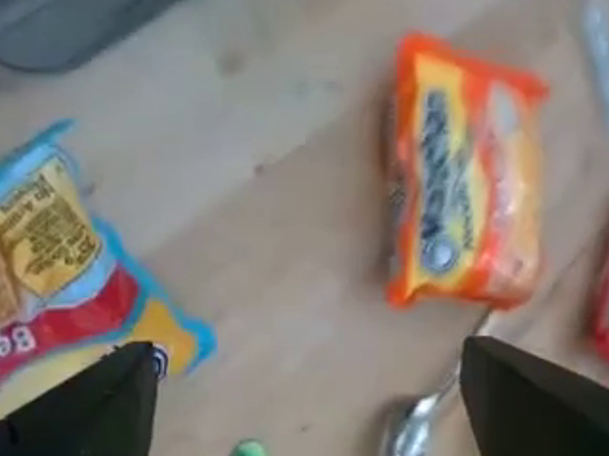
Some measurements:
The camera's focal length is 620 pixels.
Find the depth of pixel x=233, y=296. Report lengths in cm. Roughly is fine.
Approximately 29 centimetres

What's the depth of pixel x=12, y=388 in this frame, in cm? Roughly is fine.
Approximately 20 centimetres

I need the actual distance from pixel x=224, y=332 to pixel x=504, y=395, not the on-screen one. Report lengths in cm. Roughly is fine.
Approximately 20 centimetres

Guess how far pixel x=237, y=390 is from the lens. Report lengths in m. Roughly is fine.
Approximately 0.29 metres

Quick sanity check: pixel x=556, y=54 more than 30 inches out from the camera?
No

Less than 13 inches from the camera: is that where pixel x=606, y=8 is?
No

